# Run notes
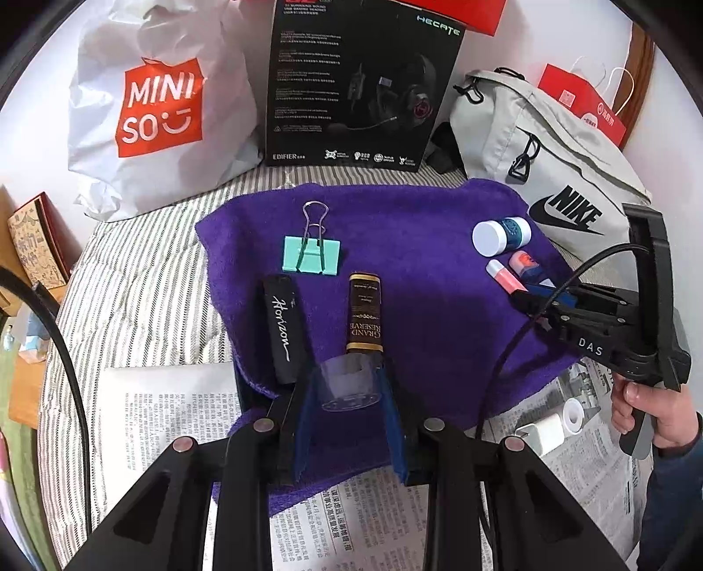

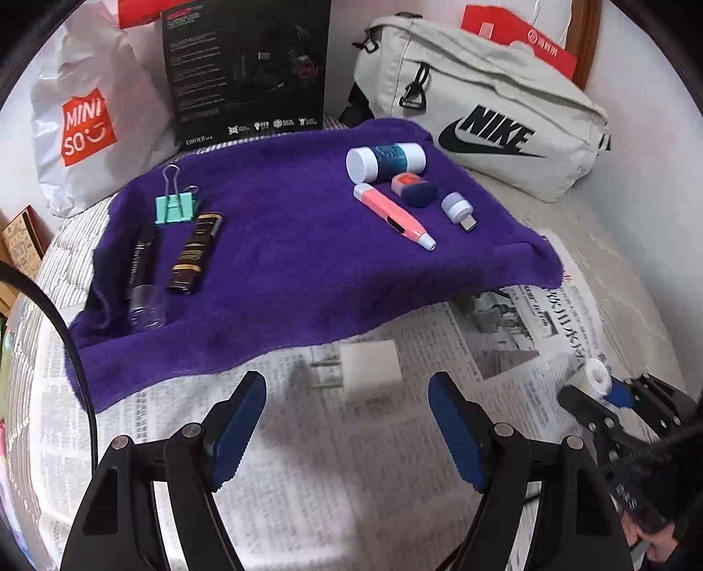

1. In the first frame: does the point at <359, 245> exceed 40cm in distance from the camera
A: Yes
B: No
B: No
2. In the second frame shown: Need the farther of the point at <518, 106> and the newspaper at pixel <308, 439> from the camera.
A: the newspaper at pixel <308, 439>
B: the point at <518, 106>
B: the point at <518, 106>
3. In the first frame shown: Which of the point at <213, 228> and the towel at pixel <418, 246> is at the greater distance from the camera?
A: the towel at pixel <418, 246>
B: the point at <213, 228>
A: the towel at pixel <418, 246>
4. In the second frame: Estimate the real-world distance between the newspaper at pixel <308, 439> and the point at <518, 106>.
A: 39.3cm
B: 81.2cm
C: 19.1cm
A: 39.3cm
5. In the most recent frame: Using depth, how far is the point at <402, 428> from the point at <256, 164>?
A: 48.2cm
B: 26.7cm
B: 26.7cm
